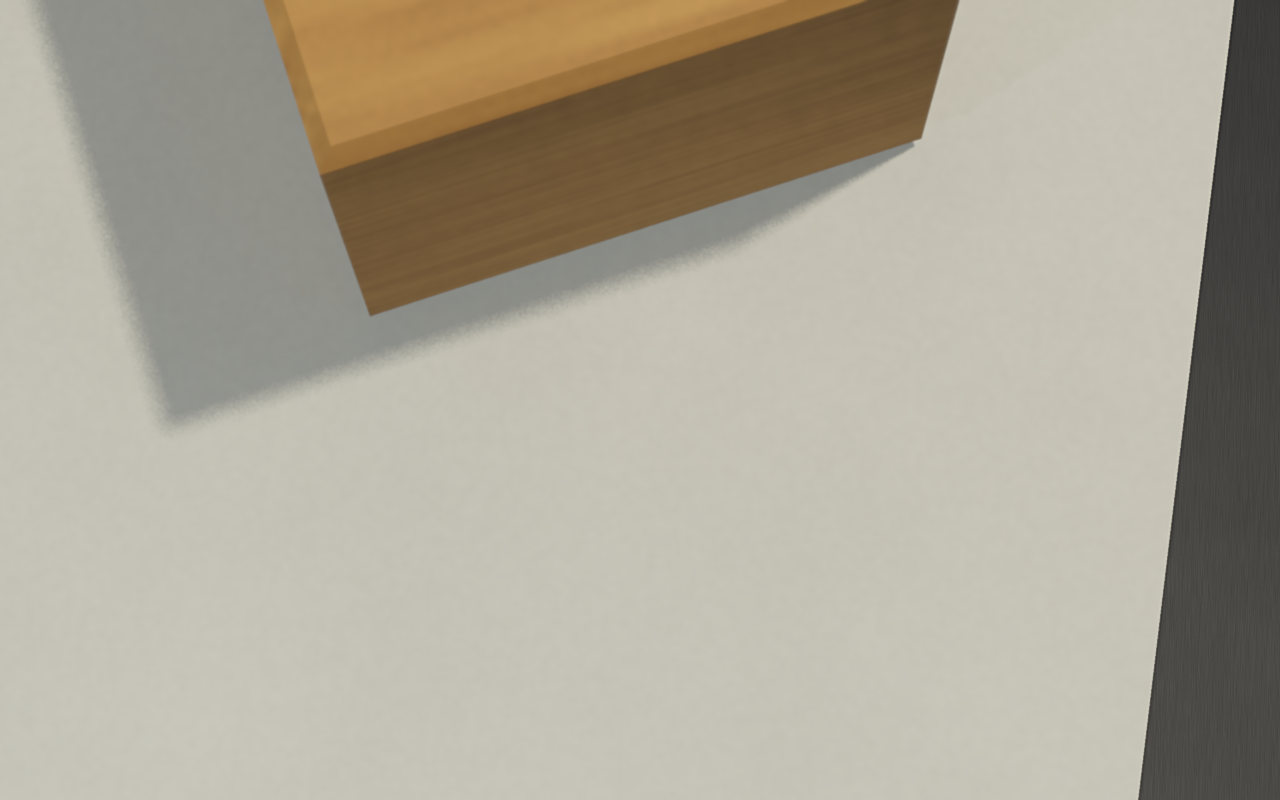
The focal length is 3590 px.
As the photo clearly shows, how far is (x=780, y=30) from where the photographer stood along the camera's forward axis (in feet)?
0.705

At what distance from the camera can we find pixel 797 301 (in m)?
0.252

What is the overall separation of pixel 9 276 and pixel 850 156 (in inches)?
2.35

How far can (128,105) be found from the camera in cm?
25.5

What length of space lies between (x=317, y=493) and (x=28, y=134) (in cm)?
3.3

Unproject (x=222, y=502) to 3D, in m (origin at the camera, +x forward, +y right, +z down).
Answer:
(0.249, -0.029, 0.007)

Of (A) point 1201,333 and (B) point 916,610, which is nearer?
(B) point 916,610

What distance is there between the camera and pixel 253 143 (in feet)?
0.834

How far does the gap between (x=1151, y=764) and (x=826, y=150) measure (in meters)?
1.263

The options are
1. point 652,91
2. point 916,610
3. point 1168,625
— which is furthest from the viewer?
point 1168,625

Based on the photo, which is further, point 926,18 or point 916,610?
point 916,610

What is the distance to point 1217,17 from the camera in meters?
0.256

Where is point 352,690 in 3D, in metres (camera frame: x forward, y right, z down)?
(0.247, -0.020, 0.020)

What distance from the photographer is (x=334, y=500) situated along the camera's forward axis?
0.249 m

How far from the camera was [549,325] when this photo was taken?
25.2cm

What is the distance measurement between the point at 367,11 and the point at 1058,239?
6.1cm

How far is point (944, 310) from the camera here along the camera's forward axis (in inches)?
9.91

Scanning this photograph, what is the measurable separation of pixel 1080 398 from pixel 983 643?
0.061ft

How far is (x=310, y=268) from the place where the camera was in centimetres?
25.2

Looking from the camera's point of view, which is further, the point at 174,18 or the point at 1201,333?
the point at 1201,333

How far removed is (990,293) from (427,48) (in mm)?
55

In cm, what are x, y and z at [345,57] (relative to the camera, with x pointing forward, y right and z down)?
(21.3, -1.7, -2.0)

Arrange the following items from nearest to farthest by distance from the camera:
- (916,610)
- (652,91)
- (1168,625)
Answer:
(652,91), (916,610), (1168,625)
